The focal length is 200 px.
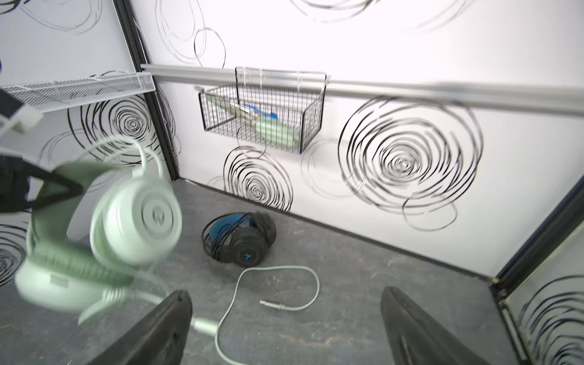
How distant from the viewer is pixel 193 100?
74.8cm

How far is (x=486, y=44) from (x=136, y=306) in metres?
0.87

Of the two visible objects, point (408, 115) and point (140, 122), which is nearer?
point (408, 115)

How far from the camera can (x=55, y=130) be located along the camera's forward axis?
1.912ft

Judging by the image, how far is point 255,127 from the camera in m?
0.45

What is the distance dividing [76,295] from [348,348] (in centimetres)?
44.4

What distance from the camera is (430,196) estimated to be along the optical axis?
1.754 ft

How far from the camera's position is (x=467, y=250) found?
1.803 ft

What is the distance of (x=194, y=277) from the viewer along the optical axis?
0.53 metres

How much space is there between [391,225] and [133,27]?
1.02 metres

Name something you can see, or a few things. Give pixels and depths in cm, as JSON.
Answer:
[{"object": "black headset", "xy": [240, 240], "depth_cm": 50.9}]

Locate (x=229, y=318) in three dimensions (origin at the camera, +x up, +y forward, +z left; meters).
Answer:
(-0.282, 0.450, 0.123)

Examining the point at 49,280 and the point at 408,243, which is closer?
the point at 49,280

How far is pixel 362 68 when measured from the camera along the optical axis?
468 millimetres

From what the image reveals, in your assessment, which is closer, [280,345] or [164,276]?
[280,345]

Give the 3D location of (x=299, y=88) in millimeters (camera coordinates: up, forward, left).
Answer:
(220, 516, -35)

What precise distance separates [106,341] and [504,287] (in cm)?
93.2

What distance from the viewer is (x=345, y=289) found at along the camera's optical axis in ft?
1.66
